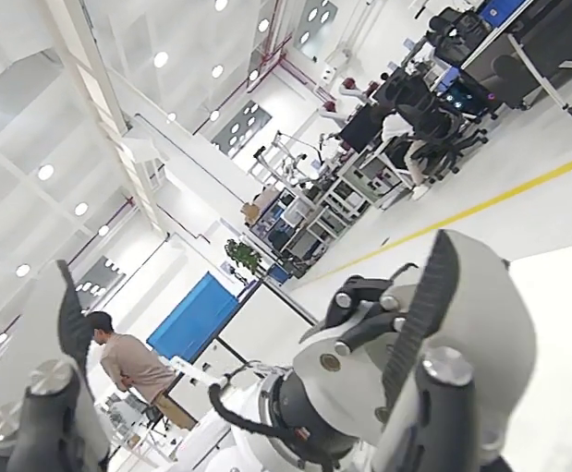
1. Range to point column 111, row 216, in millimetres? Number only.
6670
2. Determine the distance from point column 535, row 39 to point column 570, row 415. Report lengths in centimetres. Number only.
322.2
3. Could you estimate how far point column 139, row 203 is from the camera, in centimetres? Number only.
665.4
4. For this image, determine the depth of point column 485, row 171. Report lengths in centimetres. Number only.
369.6
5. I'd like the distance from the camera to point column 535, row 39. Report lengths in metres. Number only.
2.965
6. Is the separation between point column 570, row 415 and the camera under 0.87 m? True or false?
true
